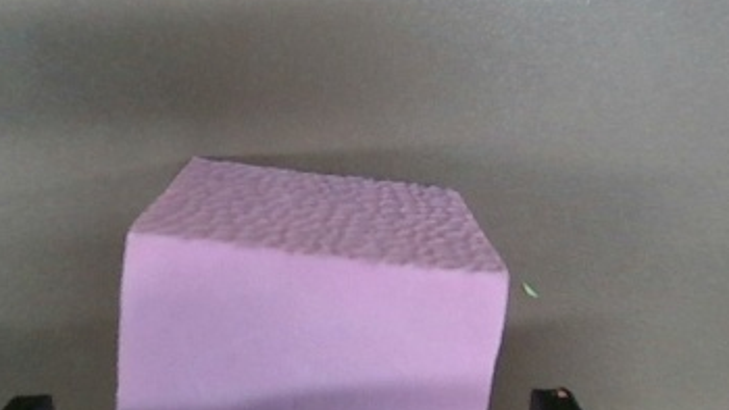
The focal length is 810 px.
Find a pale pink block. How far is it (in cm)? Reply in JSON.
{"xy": [313, 319], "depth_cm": 12.1}
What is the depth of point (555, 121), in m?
0.179
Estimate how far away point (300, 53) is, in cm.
17.6
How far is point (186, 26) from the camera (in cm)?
17.5
